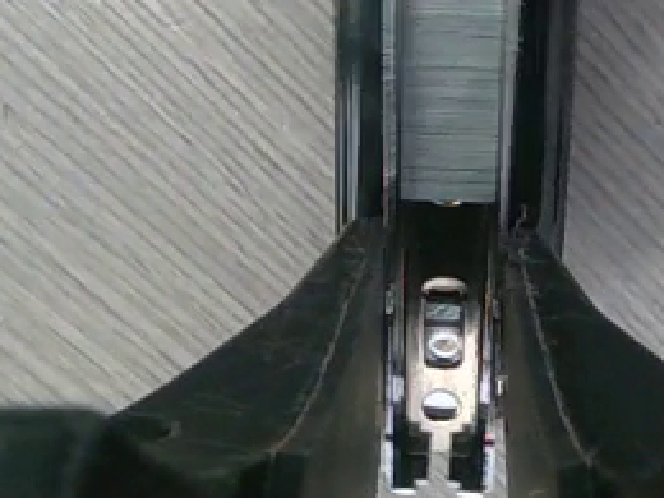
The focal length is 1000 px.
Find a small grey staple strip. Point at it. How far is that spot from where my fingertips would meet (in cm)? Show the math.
Where the fingertips would meet: pixel (442, 245), depth ≈ 14.9 cm
Small grey staple strip: pixel (453, 29), depth ≈ 12.8 cm
Ahead = object depth − fingertip depth = 12.8 − 14.9 = -2.1 cm
Right of the fingertips ≈ 0.2 cm
Down from the fingertips ≈ -3.0 cm
Straight-line distance = √(ahead² + right² + down²) = √((-2.1)² + 0.2² + (-3.0)²) = 3.7 cm
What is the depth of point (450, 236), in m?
0.139
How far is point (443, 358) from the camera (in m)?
0.144
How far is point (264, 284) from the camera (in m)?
0.170
